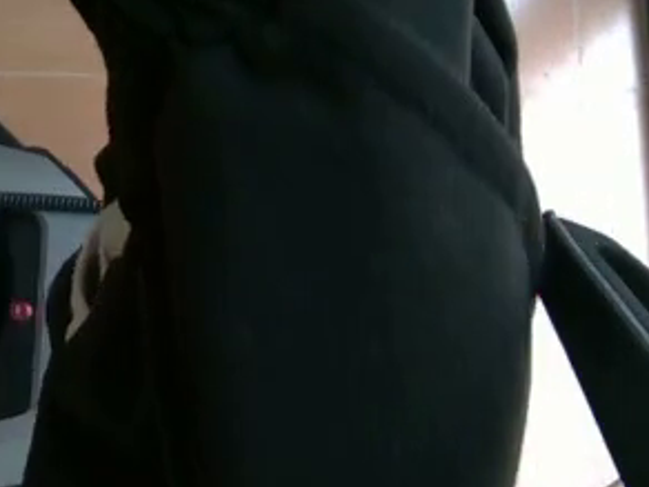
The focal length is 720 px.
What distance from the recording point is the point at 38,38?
3.824 ft

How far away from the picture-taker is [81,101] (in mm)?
1154

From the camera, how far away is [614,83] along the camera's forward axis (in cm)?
132.3

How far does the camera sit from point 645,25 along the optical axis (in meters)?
1.348

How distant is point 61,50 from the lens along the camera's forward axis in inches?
45.98

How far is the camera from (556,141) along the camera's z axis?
4.245 feet

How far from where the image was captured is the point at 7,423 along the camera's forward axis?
2.783 feet

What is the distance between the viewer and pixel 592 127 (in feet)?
4.283

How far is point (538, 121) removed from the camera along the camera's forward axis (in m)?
1.298
